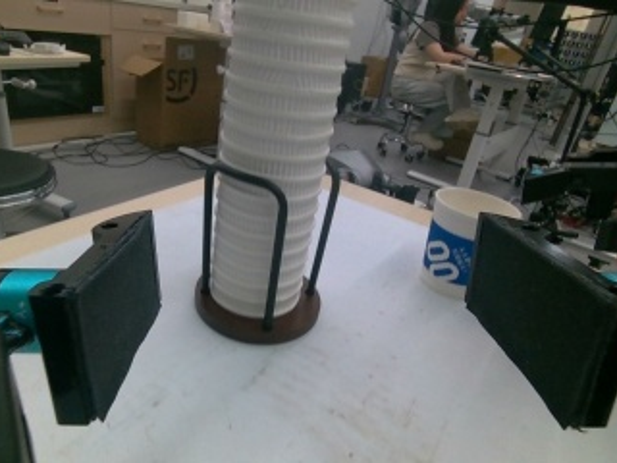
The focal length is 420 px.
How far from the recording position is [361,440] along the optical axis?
26.0 cm

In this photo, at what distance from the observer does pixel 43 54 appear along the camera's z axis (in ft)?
4.368

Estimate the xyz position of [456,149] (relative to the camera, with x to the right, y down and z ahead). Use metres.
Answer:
(1.111, -0.623, 3.270)

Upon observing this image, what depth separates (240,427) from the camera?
251 mm

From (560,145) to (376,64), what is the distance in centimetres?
294.2

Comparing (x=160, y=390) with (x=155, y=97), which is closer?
(x=160, y=390)

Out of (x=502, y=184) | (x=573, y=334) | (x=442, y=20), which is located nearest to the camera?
(x=573, y=334)

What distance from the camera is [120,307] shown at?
80 mm

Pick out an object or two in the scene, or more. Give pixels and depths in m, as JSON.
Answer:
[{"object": "single cup", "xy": [461, 251], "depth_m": 0.400}]

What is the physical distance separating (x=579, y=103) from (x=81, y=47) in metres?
2.487

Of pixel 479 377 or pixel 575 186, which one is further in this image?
pixel 575 186

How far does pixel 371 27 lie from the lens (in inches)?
168.07

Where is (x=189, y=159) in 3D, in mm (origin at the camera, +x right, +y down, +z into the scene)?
(-733, -445, 2527)

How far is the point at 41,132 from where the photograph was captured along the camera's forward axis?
2.323 metres

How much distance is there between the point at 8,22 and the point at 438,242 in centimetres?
251.0

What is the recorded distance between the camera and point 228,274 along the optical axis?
1.037 feet

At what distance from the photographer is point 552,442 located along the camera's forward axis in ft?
0.945

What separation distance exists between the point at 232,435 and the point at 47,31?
2.638 meters
